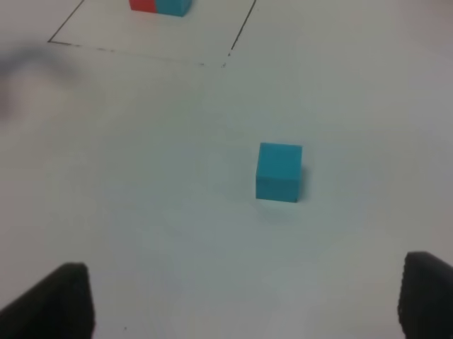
<question>Please say if the blue cube at column 279, row 171 is on the left or right of the tool.
[A] right
[B] left</question>
<answer>A</answer>
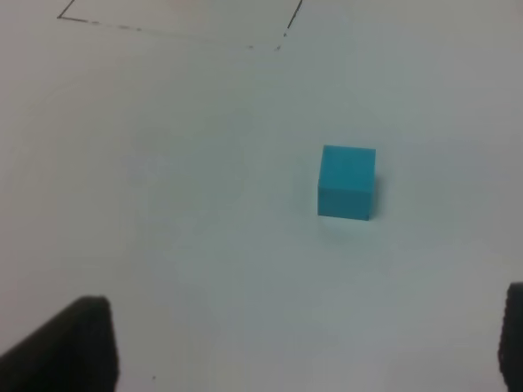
<question>Please say if the blue cube at column 346, row 190 is on the left or right of the tool.
[A] left
[B] right</question>
<answer>B</answer>
